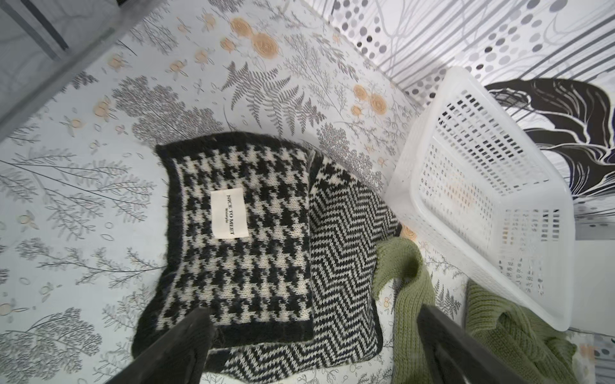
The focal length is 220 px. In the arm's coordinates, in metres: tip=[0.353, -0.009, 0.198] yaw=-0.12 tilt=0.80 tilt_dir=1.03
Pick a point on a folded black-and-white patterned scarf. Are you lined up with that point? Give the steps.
Folded black-and-white patterned scarf: pixel (266, 266)
Spot straight below the gripper: (258, 280)
Error right in the image ~ 0.007 m
Error up in the image ~ 0.013 m
Image right, in the arm's axes = (cos(yaw), sin(yaw)) = (cos(-0.12), sin(-0.12)) = (0.993, -0.120)
Image up, in the arm's axes = (-sin(yaw), cos(yaw)) = (0.120, 0.993)
Move = error right * image right + error up * image up = 0.007 * (0.993, -0.120) + 0.013 * (0.120, 0.993) = (0.009, 0.012) m
Goal = tip + move = (0.353, -0.009) + (0.009, 0.012) = (0.362, 0.003) m
Length of the move = sqrt(0.009**2 + 0.012**2) = 0.015 m
Lined up (within 0.02 m)? 0.015 < 0.02, so yes
